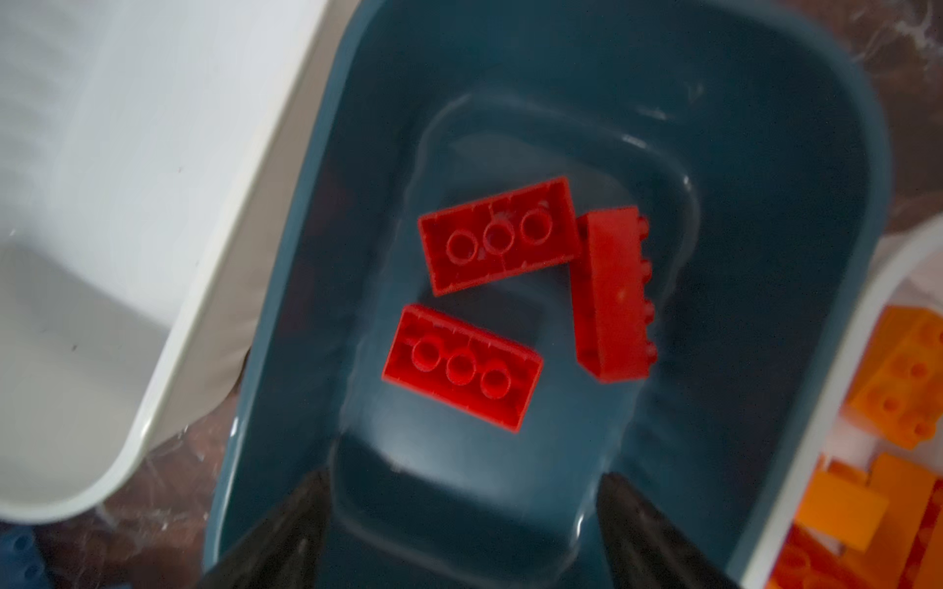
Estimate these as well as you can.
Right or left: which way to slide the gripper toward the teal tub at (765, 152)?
Right, no doubt.
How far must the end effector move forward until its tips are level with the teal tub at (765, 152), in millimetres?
Roughly 57mm.
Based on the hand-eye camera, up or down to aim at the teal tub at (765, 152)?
Up, toward the teal tub at (765, 152).
